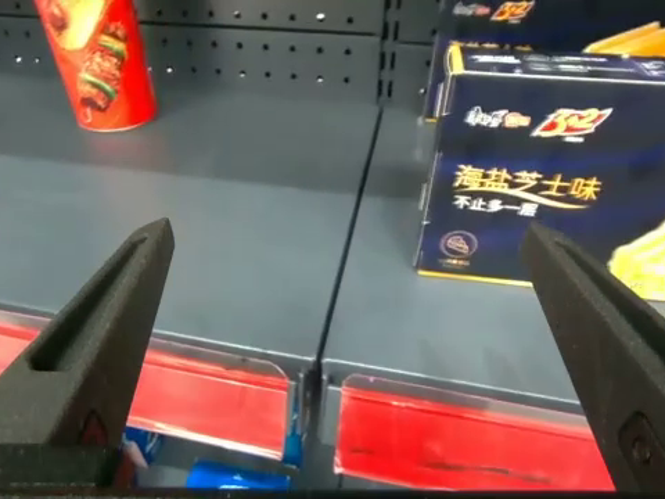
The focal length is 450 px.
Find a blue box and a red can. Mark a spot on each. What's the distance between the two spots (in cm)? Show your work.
Blue box: pixel (601, 146), depth ≈ 17.6 cm
Red can: pixel (90, 27), depth ≈ 31.5 cm
Difference in the image plane ≈ 29.4 cm
Depth difference = 31.5 - 17.6 = 13.9 cm
Total distance = √(difference in the image plane² + depth difference²) = √(29.4² + 13.9²) = 32.5 cm
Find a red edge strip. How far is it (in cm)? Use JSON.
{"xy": [204, 401], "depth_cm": 20.5}
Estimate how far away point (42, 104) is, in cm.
40.4
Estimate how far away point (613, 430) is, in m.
0.08
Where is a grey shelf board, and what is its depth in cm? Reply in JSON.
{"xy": [17, 193], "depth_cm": 29.4}
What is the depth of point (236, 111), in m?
0.38
